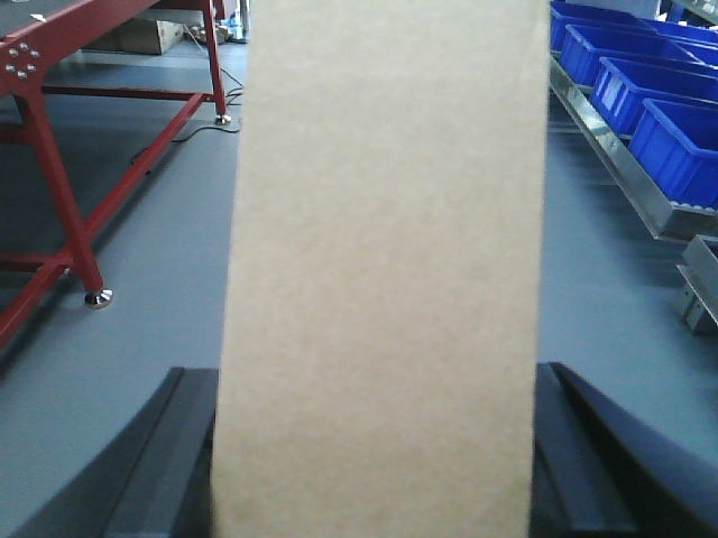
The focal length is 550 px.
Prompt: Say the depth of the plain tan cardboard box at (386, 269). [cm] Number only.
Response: 8

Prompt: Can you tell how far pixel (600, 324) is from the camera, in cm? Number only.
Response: 167

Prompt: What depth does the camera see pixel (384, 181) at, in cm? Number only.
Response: 8

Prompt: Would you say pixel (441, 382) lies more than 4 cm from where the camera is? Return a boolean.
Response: True

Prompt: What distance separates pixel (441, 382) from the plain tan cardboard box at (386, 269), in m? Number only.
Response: 0.02

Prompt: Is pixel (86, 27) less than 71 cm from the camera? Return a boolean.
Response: False

